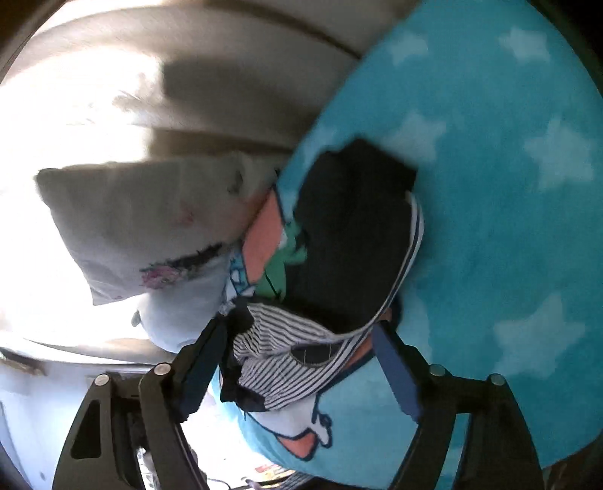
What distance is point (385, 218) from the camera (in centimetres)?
13.6

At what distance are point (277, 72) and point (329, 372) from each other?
0.940ft

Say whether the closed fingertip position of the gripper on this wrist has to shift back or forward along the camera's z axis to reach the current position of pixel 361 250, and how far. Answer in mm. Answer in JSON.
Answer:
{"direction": "forward", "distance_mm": 22}

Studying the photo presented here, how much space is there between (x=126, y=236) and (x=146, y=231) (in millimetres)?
25

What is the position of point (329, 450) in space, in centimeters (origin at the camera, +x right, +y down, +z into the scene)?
(3.2, 19.3, 17.2)

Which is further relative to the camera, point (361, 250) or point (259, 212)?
point (259, 212)

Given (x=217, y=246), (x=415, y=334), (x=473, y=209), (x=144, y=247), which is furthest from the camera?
(x=217, y=246)

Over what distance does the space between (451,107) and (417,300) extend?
0.130m

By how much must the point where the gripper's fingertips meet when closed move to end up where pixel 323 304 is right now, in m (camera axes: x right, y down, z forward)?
(0.020, 0.001, 0.052)

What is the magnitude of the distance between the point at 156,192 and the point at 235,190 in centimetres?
9.7

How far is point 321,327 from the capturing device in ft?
0.570

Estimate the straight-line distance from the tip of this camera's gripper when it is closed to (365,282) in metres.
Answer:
0.051

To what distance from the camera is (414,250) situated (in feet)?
0.392

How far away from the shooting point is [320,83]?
0.657 feet

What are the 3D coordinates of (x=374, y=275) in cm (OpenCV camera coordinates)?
(4.8, 1.2, 14.2)

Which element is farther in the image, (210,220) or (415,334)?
(210,220)

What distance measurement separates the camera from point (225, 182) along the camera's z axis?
0.836ft

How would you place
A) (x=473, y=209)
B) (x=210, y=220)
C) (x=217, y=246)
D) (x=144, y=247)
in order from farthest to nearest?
(x=217, y=246)
(x=210, y=220)
(x=144, y=247)
(x=473, y=209)

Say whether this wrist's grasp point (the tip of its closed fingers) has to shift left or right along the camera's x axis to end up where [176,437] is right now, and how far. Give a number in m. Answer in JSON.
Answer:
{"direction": "left", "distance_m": 0.035}

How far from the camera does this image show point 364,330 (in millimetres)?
149

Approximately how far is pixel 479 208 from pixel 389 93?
11.6 cm

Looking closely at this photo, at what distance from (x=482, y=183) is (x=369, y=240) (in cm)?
8.2

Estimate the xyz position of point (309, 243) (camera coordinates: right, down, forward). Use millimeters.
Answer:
(10, -12, 199)

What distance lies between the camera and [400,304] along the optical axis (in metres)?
0.141

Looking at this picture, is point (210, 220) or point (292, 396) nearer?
point (292, 396)

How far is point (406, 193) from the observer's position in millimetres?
132

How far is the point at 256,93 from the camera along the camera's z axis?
0.197 metres
